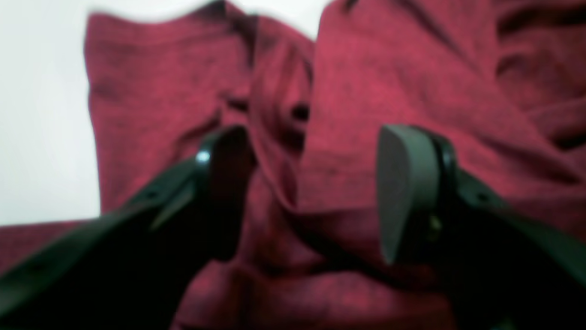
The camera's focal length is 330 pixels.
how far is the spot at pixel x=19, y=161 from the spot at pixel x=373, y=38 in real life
Estimated: 177mm.
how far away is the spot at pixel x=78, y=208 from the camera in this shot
Approximately 147mm.
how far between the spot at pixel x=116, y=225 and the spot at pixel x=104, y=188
The distance is about 96mm.
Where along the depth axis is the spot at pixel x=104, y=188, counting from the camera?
148mm.
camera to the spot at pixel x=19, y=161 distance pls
158mm or so.
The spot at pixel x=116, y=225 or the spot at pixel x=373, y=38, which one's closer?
The spot at pixel x=116, y=225 is nearer.
